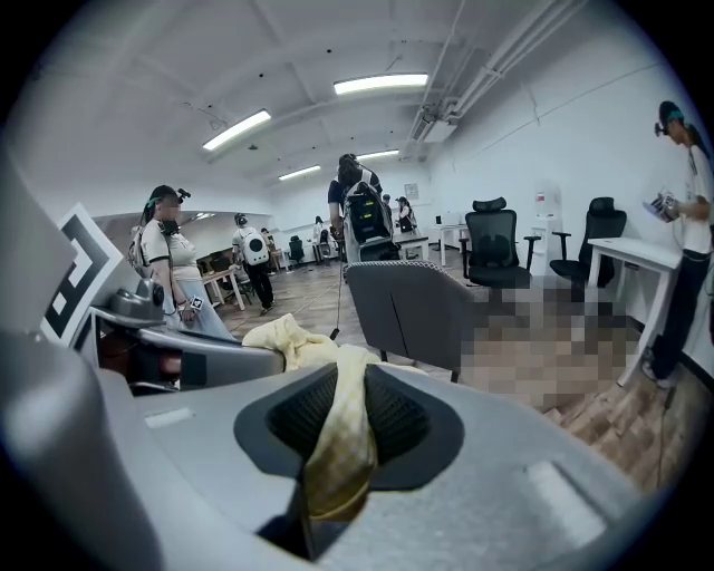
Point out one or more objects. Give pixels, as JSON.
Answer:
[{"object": "clothing", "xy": [340, 436]}]

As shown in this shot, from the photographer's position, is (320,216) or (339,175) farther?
(320,216)

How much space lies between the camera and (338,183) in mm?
1186

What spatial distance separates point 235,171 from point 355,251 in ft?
15.927

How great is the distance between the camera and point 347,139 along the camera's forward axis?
362.1 centimetres

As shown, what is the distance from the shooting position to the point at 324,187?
4807 mm

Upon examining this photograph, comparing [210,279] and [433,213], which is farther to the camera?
[433,213]

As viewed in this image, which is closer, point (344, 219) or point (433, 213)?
point (344, 219)

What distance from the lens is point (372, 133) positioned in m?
3.428

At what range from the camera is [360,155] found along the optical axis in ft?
12.316

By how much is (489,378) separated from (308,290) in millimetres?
2795

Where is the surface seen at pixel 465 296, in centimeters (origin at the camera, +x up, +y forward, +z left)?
(-3.2, 37.2, -27.2)

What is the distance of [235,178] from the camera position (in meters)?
3.679

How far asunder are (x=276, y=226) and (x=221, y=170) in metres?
2.432

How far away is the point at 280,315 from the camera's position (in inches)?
84.40

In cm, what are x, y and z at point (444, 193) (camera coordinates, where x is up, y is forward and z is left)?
(244.9, 398.4, -244.3)

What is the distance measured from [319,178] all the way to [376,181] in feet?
14.619

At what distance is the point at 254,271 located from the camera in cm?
241.3
